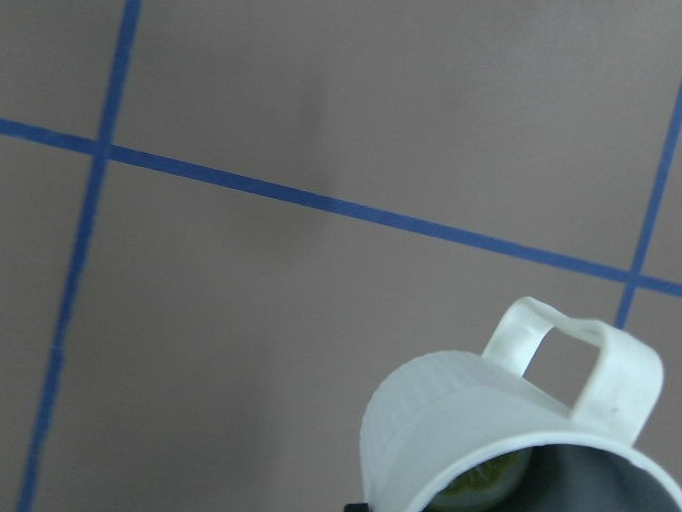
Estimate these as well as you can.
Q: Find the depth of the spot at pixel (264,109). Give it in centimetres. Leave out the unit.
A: 34.3
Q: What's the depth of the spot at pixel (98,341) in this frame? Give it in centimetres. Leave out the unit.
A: 34.6
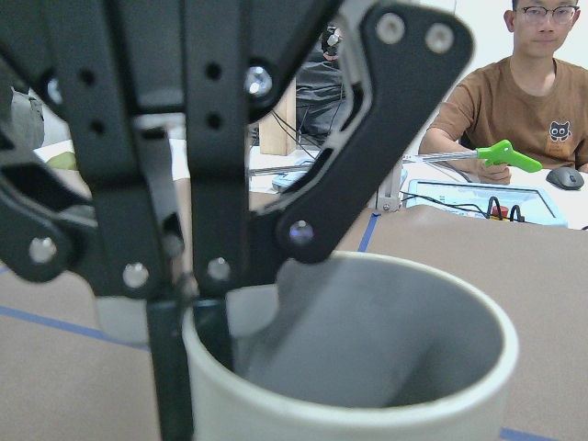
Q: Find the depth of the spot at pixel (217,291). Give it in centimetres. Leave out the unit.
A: 10.1
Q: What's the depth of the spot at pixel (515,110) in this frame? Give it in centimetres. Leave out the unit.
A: 134.7
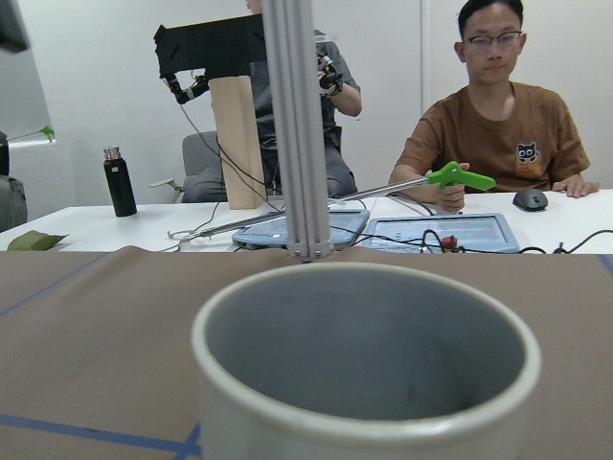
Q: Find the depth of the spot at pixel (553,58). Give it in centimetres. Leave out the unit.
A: 217.9
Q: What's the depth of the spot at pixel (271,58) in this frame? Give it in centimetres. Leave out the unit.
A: 59.8
